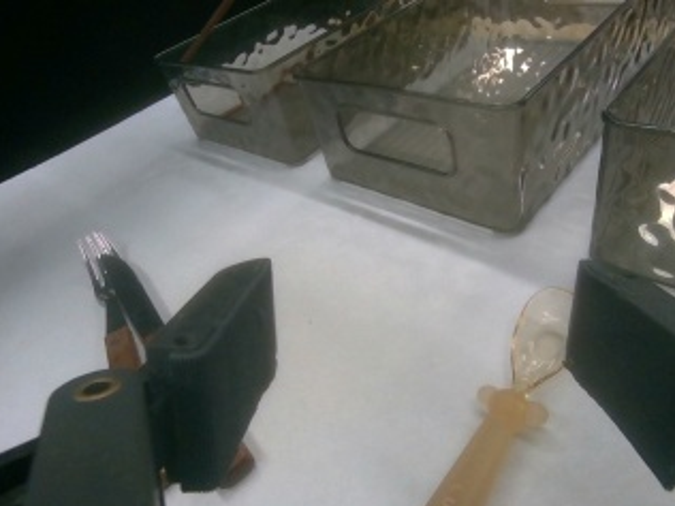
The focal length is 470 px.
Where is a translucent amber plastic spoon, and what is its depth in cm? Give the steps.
Location: (517, 415)
Opposite edges: (478, 393), (540, 422)
Span in the image = sqrt((540 - 478)^2 + (422 - 393)^2) = 68 px
True span: about 2.6 cm
Depth = focal length * true span / span in the image = 470 * 2.6 / 68 = 18.0 cm
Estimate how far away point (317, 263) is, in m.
0.271
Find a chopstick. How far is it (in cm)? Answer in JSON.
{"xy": [195, 45], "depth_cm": 41.3}
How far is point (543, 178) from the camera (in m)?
0.250
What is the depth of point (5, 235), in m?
0.376
